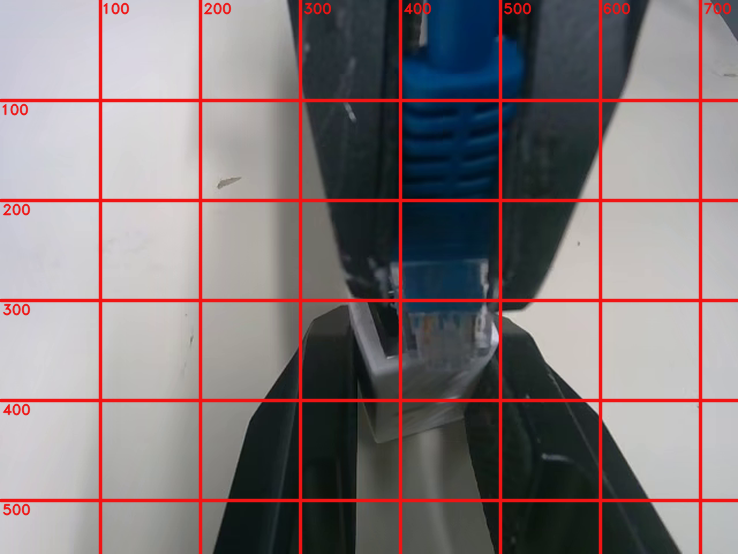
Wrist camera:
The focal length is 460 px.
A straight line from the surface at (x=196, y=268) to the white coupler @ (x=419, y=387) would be 0.070 metres long.
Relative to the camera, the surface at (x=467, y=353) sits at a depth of 0.068 metres.
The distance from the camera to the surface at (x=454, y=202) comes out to 0.054 metres.
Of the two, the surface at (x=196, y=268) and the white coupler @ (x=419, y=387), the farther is the surface at (x=196, y=268).
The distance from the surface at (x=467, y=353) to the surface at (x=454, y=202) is 0.025 metres.
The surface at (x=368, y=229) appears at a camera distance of 0.054 metres.
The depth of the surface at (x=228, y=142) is 0.139 metres.
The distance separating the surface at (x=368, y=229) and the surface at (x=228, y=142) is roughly 0.102 metres.
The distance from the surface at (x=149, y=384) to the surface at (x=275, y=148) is 0.076 metres.
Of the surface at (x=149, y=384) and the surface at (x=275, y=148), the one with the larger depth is the surface at (x=275, y=148).
